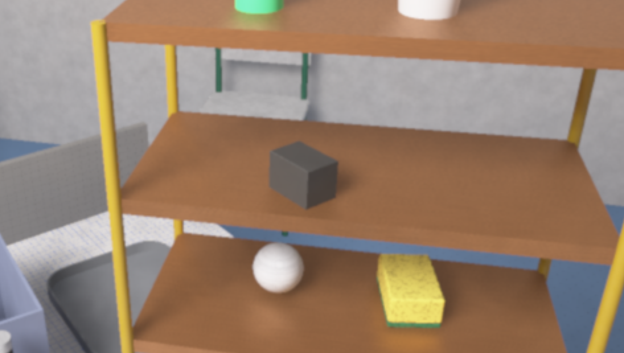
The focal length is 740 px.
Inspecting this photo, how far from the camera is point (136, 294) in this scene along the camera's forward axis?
1406mm

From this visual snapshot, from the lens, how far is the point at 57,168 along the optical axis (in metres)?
1.674

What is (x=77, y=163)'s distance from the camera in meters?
1.705

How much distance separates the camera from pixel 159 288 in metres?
0.847

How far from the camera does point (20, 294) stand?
1114 millimetres

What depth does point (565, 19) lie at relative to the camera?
0.644m

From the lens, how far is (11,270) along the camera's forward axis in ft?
3.721

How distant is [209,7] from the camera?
2.142ft
